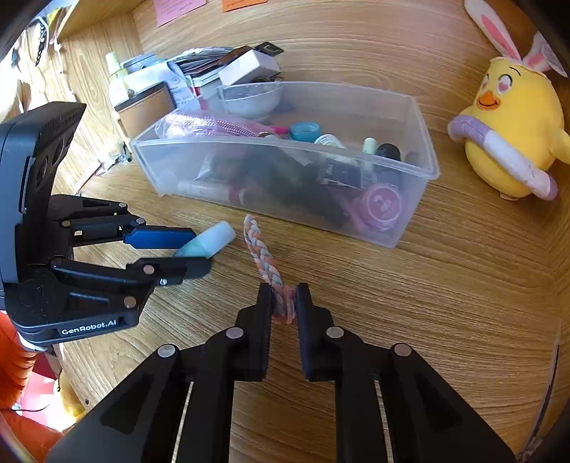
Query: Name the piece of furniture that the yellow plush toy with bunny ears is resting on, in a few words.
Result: the wooden table
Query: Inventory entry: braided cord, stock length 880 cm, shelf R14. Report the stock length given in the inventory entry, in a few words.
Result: 880 cm
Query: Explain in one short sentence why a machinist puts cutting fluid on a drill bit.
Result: Cutting fluid cools and lubricates the bit so it cuts cleanly and lasts longer.
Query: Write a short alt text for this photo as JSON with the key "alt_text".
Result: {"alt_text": "Black robot grippers over a wooden table with a braided cord, a clear plastic bin of items and a yellow plush toy with bunny ears"}
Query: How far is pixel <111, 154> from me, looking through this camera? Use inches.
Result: Approximately 14.5 inches.
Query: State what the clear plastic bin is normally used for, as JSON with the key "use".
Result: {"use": "storing and organizing small items"}
